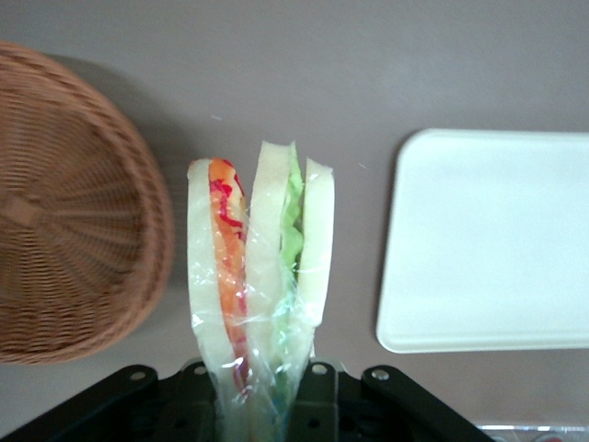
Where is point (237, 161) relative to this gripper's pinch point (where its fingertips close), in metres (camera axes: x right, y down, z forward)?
(-0.046, -0.116, 0.188)

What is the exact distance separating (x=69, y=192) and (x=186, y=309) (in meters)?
0.169

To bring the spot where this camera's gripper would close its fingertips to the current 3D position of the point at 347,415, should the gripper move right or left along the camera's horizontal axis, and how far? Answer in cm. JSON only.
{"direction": "right", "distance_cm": 2.7}

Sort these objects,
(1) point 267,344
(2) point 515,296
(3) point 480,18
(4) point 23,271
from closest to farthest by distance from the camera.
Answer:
(1) point 267,344 < (3) point 480,18 < (4) point 23,271 < (2) point 515,296

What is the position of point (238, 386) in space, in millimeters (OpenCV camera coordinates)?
(-18, 48, 107)

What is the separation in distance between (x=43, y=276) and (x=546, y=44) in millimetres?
542

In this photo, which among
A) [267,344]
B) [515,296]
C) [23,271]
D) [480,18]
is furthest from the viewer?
[515,296]

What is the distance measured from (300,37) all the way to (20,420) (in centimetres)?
54.6

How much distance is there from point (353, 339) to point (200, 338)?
0.350 m

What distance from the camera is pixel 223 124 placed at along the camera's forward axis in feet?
1.113

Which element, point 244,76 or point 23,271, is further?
point 23,271

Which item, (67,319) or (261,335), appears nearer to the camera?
(261,335)

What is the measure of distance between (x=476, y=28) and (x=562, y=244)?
262 mm

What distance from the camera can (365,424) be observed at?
0.344 feet

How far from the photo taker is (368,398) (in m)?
0.108

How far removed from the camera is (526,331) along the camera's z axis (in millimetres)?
447

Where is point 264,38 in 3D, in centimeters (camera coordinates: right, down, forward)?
(-2.9, -16.8, 31.8)

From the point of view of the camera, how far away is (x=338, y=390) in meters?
0.105

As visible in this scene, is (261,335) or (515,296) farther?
(515,296)

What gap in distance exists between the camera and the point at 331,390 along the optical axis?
10.2cm

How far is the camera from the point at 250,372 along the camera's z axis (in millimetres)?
109

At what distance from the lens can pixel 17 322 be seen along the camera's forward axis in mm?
361

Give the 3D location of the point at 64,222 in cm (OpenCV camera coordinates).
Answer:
(-22.5, -0.3, 34.3)

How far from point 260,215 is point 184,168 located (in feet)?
0.811

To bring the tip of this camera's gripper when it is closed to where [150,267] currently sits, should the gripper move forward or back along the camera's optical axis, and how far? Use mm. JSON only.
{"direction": "forward", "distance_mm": 166}

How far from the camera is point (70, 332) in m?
0.357

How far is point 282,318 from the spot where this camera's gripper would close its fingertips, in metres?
0.052
